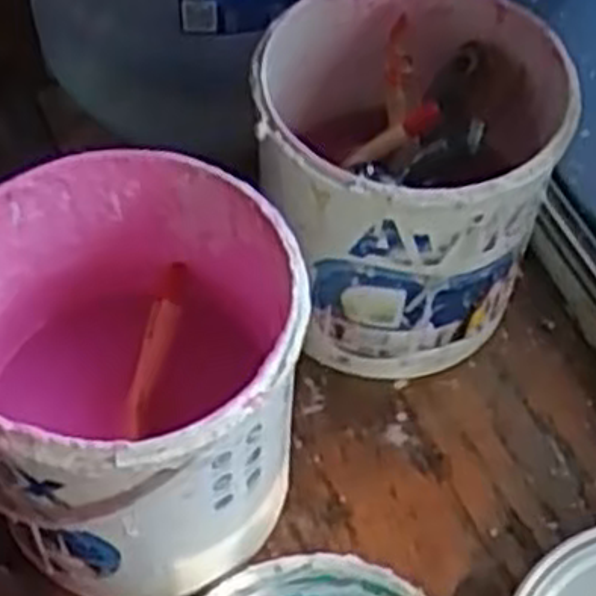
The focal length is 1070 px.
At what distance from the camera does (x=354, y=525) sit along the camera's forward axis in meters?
0.640

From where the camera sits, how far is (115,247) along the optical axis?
0.608 metres

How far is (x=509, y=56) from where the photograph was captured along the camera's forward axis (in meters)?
0.653

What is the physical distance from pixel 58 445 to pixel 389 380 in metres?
0.293

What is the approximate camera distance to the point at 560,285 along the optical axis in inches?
28.42

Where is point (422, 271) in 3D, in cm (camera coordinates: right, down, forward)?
(7.0, -1.5, 60.5)

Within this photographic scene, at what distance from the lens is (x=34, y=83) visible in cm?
82.7

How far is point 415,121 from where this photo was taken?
61.6 cm

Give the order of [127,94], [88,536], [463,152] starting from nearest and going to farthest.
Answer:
[88,536] → [463,152] → [127,94]

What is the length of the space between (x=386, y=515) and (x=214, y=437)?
210 millimetres

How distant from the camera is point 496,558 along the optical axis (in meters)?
0.633

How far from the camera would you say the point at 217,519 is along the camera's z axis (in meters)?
0.545

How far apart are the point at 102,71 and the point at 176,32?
0.346 feet

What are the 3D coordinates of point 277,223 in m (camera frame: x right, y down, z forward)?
(-0.010, -0.037, 0.526)

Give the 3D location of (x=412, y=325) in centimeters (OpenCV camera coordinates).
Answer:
(6.8, 1.7, 64.8)

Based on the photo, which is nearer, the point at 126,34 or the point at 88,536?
the point at 88,536

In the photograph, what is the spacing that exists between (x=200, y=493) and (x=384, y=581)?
145 millimetres

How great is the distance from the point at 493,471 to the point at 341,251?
0.175 meters

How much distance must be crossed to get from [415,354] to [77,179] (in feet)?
0.802

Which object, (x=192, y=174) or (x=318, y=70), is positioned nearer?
(x=192, y=174)

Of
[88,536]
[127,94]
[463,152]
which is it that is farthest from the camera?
[127,94]

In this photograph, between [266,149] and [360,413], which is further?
[360,413]

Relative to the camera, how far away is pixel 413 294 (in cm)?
62.4
